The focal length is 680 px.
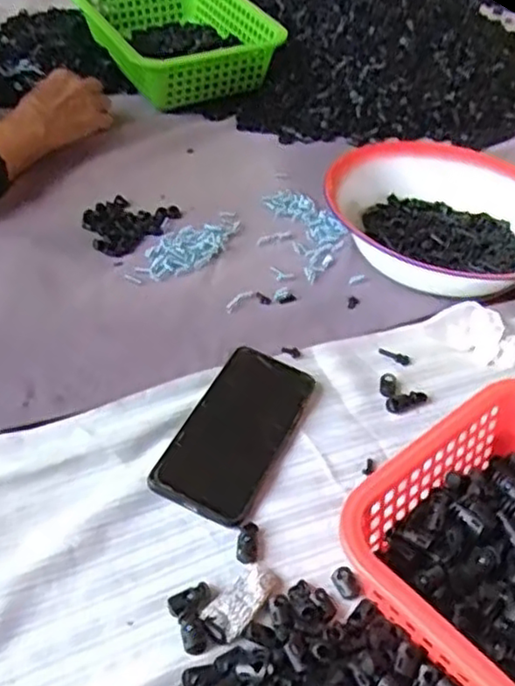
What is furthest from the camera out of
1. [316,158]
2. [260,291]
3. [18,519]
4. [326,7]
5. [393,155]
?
[326,7]

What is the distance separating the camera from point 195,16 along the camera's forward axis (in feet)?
3.437

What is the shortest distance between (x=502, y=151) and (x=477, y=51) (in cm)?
18.7

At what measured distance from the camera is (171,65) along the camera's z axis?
0.842 meters

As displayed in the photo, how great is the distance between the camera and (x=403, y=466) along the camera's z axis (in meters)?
0.426

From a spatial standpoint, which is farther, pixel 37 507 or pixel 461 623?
pixel 37 507

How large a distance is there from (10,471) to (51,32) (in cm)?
71.9

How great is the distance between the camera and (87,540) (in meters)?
0.448

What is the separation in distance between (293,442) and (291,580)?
0.114 meters

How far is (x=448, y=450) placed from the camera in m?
0.458

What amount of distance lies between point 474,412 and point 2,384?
0.366 m

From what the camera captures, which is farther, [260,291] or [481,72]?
[481,72]

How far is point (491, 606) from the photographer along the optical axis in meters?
0.393

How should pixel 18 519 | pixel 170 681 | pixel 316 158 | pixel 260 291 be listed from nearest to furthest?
pixel 170 681, pixel 18 519, pixel 260 291, pixel 316 158

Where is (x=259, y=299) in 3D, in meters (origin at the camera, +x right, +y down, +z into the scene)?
(0.002, -0.041, 0.646)

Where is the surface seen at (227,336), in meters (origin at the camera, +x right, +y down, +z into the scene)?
(-0.026, -0.006, 0.603)

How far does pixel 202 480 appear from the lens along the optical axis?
19.03 inches

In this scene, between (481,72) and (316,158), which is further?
(481,72)

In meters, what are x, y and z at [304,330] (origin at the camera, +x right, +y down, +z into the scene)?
(0.044, -0.011, 0.626)

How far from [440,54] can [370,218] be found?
1.175ft

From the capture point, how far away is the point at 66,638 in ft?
1.332

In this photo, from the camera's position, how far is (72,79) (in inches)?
30.56

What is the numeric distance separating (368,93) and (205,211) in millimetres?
321
